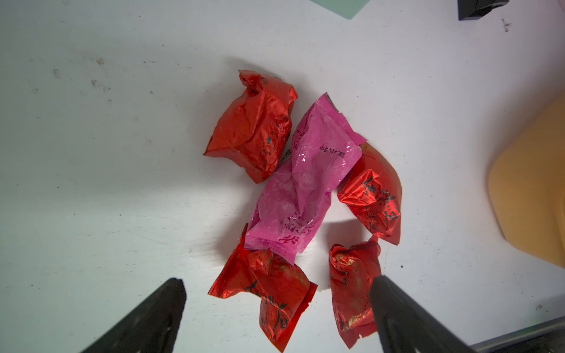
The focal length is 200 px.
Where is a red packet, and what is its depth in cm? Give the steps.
Position in the image: (252, 131)
Edge pixels: (224, 112), (287, 139)
Apparent span = √((287 − 224)² + (139 − 112)²) = 69 px
True span ≈ 5.2 cm
Distance from the camera = focal length × true span ÷ apparent span = 200 × 5.2 ÷ 69 = 15.1 cm
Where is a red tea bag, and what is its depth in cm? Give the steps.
Position in the image: (257, 272)
Edge pixels: (228, 259), (299, 316)
Apparent span = √((299 − 228)² + (316 − 259)²) = 91 px
True span ≈ 7.0 cm
Distance from the camera = focal length × true span ÷ apparent span = 200 × 7.0 ÷ 91 = 15.4 cm
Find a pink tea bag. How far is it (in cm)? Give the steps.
Position in the image: (295, 199)
Edge pixels: (266, 248), (343, 116)
Apparent span = √((343 − 266)² + (248 − 116)²) = 153 px
True span ≈ 11.3 cm
Distance from the camera = focal length × true span ÷ apparent span = 200 × 11.3 ÷ 153 = 14.8 cm
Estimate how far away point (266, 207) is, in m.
0.15
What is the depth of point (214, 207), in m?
0.17
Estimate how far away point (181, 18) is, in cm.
15.0
